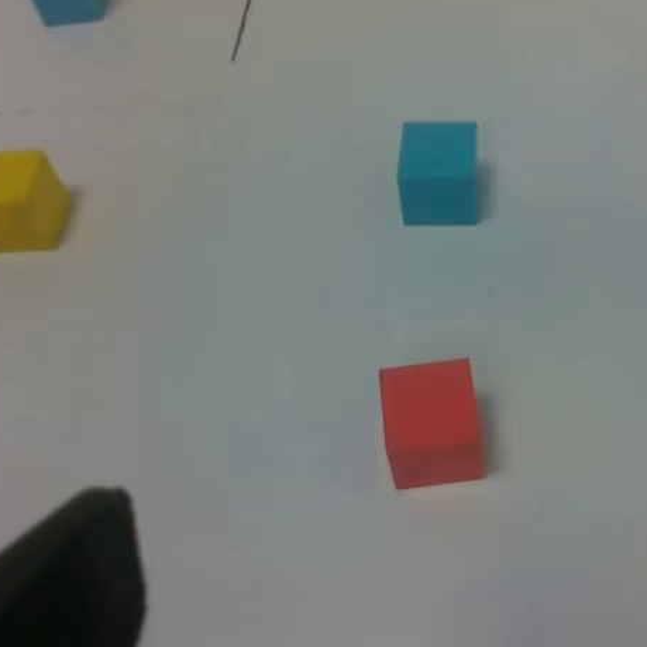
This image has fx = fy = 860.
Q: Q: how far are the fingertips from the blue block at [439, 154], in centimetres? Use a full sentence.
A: The blue block at [439, 154] is located 34.9 centimetres from the end effector's fingertips.
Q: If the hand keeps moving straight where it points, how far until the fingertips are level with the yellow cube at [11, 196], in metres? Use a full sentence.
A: Along the gripper's pointing direction, the yellow cube at [11, 196] lies ahead of the fingertips by 0.349 metres.
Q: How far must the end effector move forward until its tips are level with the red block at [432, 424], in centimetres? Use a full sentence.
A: The remaining forward travel before the fingers are even with the red block at [432, 424] is 21.0 centimetres.
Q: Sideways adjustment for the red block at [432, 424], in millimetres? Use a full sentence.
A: The lateral shift required before the jaws line up with the red block at [432, 424] is 12 millimetres right.
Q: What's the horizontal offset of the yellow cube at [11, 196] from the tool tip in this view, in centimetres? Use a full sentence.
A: The side-to-side move that centers the gripper on the yellow cube at [11, 196] is 20.2 centimetres left.
